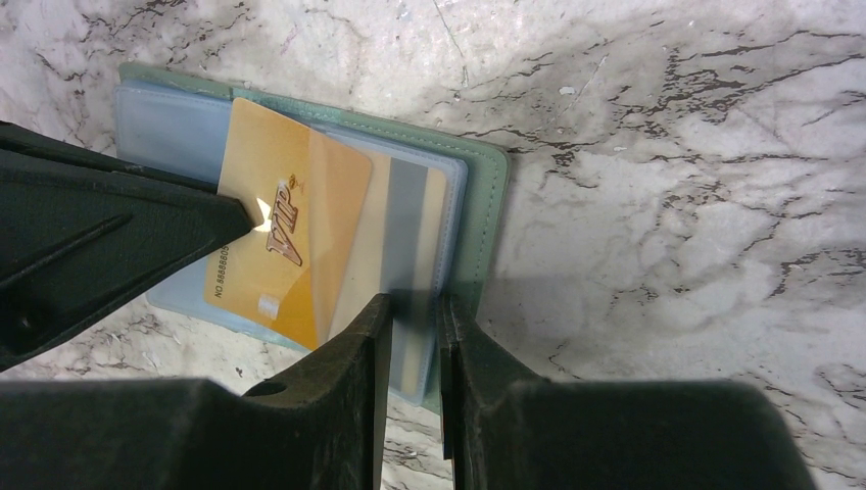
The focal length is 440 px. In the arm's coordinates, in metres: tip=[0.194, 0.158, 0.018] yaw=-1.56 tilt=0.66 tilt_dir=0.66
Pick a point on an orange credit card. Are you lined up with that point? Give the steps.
Orange credit card: pixel (276, 245)
Spot straight below the gripper: (418, 299)
Offset right in the image ≈ -0.056 m
Offset up in the image ≈ 0.014 m
Image right, in the arm's axes = (cos(yaw), sin(yaw)) = (cos(-1.56), sin(-1.56)) = (0.011, -1.000)
Image up, in the arm's axes = (-sin(yaw), cos(yaw)) = (1.000, 0.011)
Move = offset right × image right + offset up × image up = -0.056 × (0.011, -1.000) + 0.014 × (1.000, 0.011) = (0.013, 0.056) m
Target = tip + move = (0.194, 0.158) + (0.013, 0.056) = (0.207, 0.214) m
Distance to move = √(0.013² + 0.056²) = 0.057 m
Lined up (within 0.02 m)? 0.057 ≥ 0.02, so no
